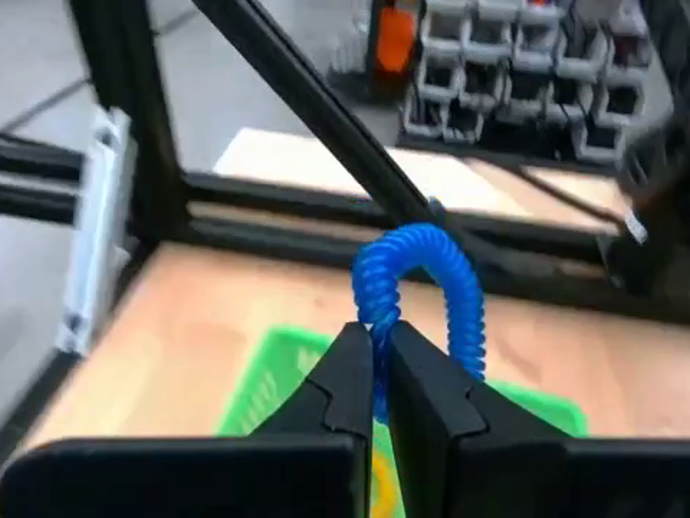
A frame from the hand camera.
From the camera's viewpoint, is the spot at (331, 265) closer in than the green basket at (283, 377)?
no
